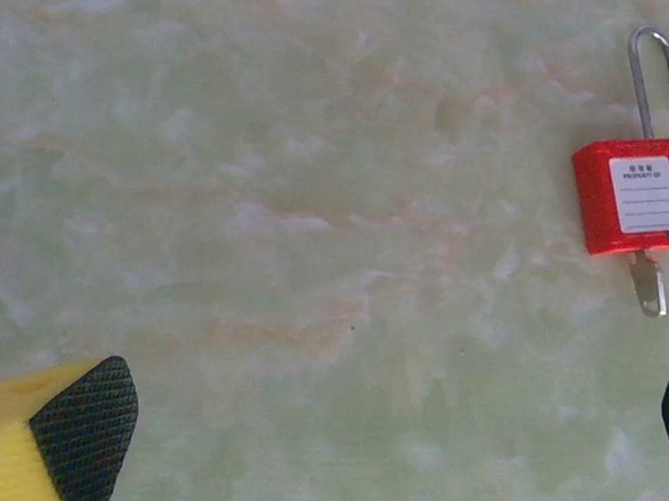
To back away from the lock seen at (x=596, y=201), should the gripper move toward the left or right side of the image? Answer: left
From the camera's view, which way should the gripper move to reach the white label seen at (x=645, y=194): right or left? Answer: right
